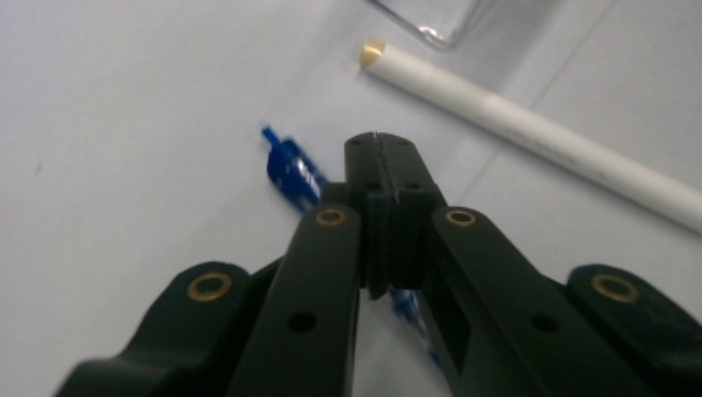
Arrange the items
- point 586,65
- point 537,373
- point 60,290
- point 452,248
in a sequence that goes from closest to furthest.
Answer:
point 537,373 < point 452,248 < point 60,290 < point 586,65

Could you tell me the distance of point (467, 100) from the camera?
0.430ft

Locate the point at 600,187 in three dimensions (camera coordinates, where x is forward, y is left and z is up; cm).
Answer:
(13.6, -9.5, 0.4)

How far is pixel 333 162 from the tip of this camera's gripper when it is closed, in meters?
0.03

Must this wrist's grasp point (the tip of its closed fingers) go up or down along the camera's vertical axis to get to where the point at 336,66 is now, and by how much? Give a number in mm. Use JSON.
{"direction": "up", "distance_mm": 48}

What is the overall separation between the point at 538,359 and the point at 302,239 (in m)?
0.05

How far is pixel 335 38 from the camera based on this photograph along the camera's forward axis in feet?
0.48

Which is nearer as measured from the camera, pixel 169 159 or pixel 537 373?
pixel 537 373

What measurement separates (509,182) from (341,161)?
0.06 m

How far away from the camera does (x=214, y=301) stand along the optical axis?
0.06 metres

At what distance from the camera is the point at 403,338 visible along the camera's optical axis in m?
0.12

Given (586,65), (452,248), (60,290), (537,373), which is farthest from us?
(586,65)

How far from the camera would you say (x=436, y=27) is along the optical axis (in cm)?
14.9

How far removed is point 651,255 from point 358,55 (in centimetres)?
13.4

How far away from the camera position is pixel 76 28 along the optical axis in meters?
0.14

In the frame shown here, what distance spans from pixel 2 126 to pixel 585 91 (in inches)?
8.88

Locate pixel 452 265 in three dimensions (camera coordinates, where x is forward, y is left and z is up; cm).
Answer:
(7.0, -2.0, -1.3)

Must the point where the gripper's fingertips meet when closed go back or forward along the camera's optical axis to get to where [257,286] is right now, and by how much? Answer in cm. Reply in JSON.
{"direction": "back", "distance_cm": 4.0}

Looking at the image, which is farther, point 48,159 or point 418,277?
point 48,159

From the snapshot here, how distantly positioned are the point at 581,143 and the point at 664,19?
0.268ft

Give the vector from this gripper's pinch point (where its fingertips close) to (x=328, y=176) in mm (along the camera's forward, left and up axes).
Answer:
(25, 13, 4)

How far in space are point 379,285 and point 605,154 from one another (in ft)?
0.33

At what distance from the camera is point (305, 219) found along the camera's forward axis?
81mm

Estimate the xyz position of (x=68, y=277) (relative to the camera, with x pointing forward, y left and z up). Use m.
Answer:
(0.122, 0.097, -0.027)

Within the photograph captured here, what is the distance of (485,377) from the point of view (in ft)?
0.19

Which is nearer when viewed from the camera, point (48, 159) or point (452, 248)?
point (452, 248)

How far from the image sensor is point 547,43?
0.15 metres
